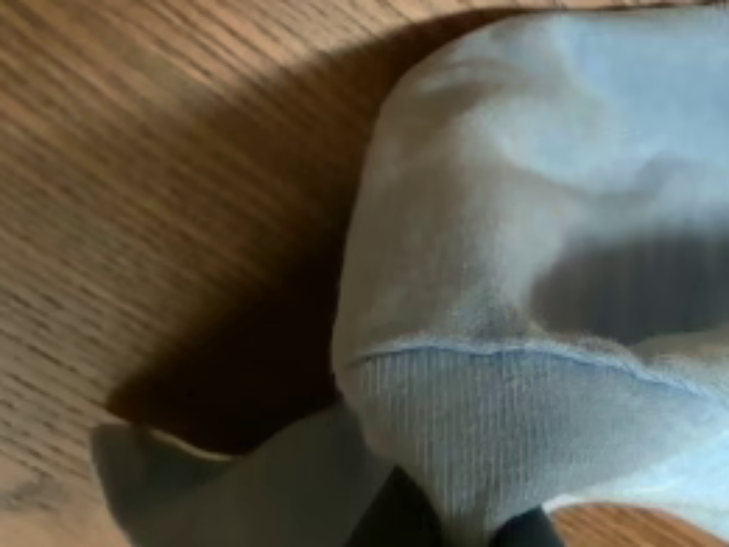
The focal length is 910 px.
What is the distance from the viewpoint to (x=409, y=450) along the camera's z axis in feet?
0.310

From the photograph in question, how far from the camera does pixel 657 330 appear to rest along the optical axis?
0.220m

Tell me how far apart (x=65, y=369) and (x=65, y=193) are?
3.8 centimetres

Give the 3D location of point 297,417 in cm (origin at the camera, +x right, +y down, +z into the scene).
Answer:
(-1.5, 3.3, 21.7)

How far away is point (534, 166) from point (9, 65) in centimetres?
11.2

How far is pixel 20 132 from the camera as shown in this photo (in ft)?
0.628

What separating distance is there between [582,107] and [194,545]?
5.08 inches

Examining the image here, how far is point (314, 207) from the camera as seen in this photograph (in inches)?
8.09

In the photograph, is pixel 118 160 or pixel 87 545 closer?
pixel 118 160

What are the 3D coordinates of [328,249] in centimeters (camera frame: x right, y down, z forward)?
(-0.8, -0.6, 20.9)

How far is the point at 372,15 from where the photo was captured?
19.7cm

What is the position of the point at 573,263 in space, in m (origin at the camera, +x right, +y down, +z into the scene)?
(0.049, -0.002, 0.210)

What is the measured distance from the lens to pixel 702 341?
21.5 cm

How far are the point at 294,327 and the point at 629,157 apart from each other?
0.290 feet

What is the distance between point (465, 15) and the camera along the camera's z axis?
201 mm

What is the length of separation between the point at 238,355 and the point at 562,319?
74 mm

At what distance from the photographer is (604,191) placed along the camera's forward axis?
211mm

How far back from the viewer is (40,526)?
213 mm

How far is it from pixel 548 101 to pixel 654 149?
0.103 ft
